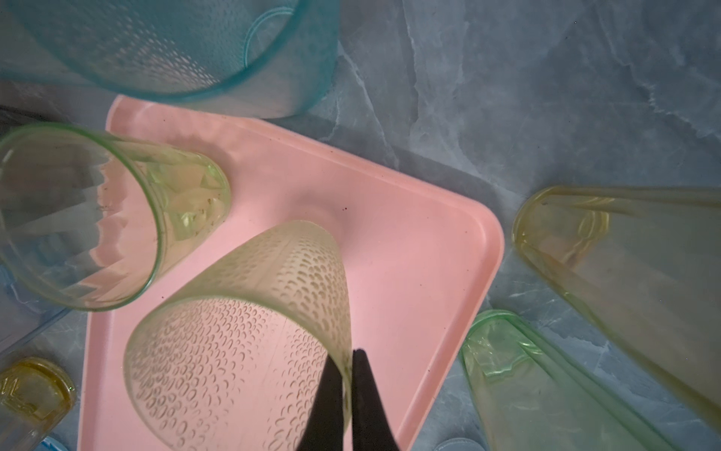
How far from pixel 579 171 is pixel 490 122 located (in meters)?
0.07

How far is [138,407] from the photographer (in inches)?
3.47

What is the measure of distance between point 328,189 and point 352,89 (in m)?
0.06

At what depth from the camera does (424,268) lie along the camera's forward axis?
18.7cm

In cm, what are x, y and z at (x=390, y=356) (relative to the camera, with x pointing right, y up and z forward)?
(3.1, -10.2, 20.4)

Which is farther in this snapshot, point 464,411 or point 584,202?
point 464,411

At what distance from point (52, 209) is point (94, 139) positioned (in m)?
0.06

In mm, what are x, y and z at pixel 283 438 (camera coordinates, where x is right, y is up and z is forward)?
(-28, -82, 102)

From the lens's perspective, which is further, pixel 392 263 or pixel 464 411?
pixel 464 411

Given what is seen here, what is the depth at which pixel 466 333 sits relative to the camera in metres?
0.19

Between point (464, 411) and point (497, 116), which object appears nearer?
point (497, 116)

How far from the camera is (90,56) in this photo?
0.06 m

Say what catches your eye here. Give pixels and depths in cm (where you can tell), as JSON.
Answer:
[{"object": "tray", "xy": [389, 219], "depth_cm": 17.8}, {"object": "tumbler", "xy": [241, 331]}]

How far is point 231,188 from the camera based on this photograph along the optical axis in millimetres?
176

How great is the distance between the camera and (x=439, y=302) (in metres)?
0.19

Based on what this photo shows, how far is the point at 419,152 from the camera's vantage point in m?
0.17

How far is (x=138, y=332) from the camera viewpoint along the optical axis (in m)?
0.08

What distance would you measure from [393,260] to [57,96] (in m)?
0.25
